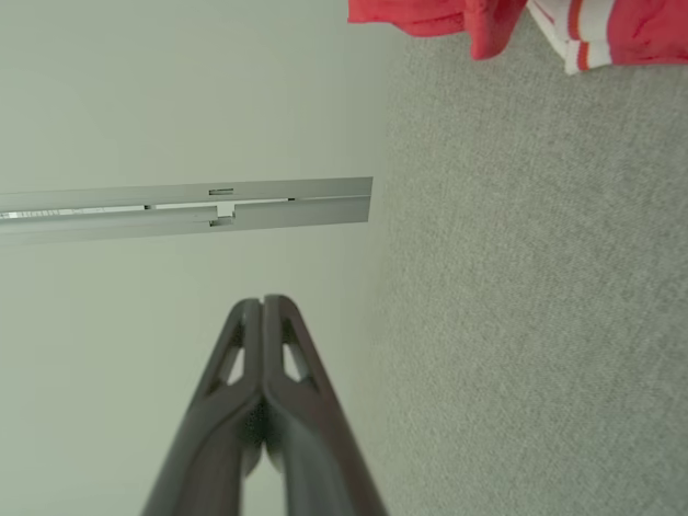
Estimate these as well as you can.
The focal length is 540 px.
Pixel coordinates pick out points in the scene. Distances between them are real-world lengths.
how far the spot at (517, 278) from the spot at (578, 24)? about 100mm
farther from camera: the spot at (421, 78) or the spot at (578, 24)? the spot at (421, 78)
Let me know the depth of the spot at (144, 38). about 638mm
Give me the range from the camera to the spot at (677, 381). about 166mm
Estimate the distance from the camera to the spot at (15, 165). about 677mm
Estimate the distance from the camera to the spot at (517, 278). about 235mm
